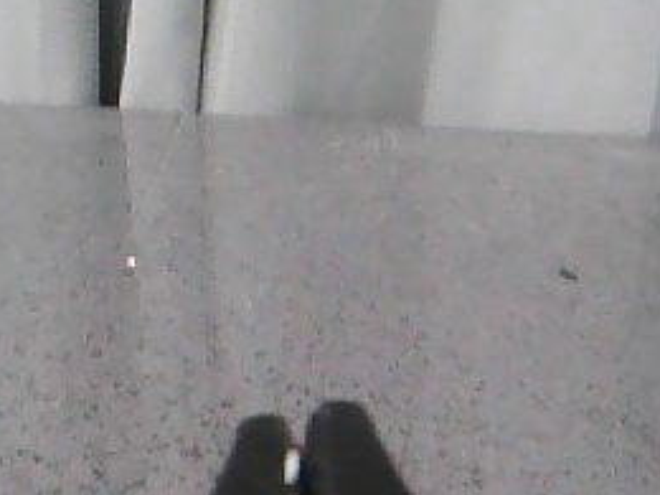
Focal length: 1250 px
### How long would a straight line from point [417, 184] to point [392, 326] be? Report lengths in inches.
roughly 5.9 inches

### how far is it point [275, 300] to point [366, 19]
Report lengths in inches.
roughly 10.5 inches

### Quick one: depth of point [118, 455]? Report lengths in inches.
roughly 13.2 inches

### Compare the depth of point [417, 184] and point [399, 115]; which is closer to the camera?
point [417, 184]

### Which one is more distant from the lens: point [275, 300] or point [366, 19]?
point [366, 19]

